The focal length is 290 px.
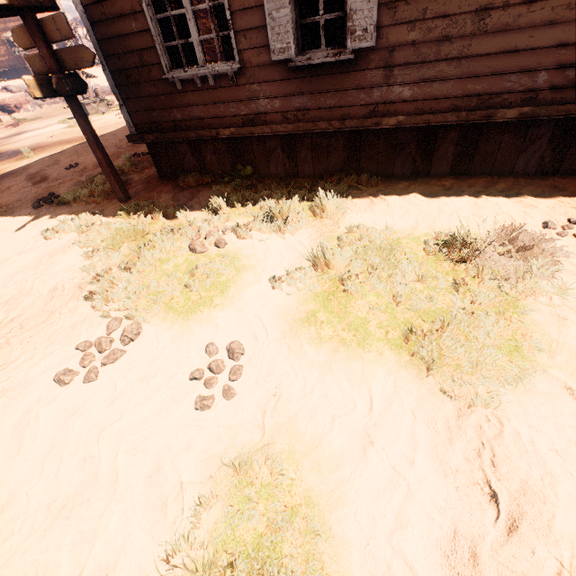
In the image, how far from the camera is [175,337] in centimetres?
282

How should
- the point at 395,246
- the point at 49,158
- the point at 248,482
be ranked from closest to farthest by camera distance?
1. the point at 248,482
2. the point at 395,246
3. the point at 49,158

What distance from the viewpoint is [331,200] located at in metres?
4.06

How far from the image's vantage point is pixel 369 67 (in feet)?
13.2

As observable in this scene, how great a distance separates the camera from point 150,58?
4852 mm

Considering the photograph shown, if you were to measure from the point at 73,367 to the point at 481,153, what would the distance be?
5.93 meters

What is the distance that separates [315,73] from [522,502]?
17.0ft

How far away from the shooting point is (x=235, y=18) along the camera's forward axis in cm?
414

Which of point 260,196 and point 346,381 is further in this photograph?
point 260,196

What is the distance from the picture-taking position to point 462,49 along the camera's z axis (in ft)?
11.9

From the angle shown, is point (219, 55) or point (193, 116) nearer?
point (219, 55)

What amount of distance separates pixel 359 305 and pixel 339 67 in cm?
358

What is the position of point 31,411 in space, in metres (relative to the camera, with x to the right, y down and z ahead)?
(-2.16, 1.04, 2.43)

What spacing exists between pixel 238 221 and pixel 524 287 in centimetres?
363

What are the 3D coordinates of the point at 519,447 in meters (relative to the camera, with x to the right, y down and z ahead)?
(1.42, 0.98, 1.77)

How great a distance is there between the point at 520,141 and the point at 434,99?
1.40m

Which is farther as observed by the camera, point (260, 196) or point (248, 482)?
point (260, 196)

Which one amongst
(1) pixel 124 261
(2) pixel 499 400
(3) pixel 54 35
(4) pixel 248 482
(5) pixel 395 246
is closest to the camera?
(4) pixel 248 482

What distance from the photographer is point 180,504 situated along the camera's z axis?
1778mm

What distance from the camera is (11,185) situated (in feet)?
26.5

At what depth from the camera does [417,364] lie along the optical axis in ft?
7.41

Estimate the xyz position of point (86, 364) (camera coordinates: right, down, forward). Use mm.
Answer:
(-1885, 721, 2699)

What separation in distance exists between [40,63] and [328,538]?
694 cm
